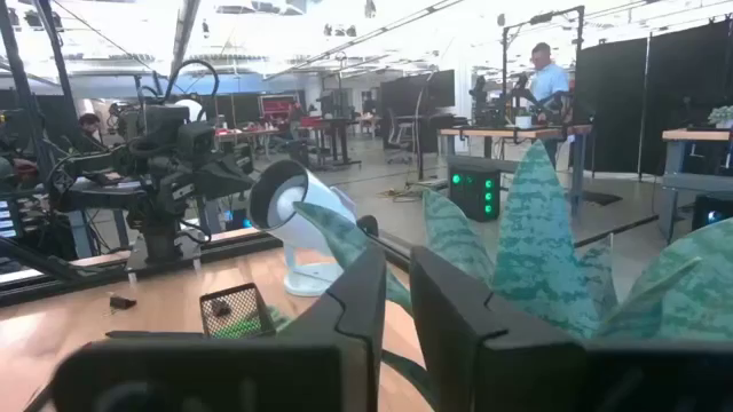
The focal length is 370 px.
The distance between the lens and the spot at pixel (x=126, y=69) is 4.37 m.
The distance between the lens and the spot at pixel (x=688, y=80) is 3.71 m.
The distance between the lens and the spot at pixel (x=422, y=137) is 4.68 m.
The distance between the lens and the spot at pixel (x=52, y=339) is 0.49 m.
